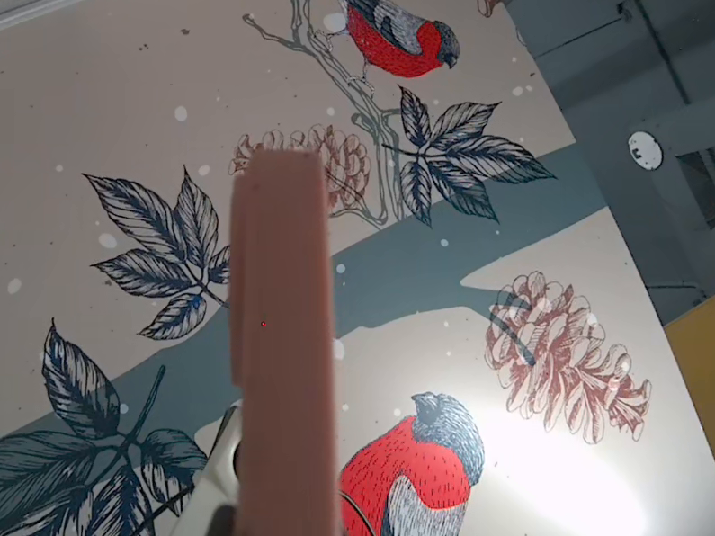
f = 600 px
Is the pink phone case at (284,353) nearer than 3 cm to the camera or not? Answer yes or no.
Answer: No.
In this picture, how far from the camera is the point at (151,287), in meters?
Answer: 0.664 m.
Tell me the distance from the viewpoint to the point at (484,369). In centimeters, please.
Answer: 77.5 cm.
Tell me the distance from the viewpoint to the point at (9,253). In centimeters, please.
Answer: 62.2 cm.
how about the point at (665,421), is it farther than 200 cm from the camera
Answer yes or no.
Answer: No.
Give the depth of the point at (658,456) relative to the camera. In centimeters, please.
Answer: 85.1 cm.
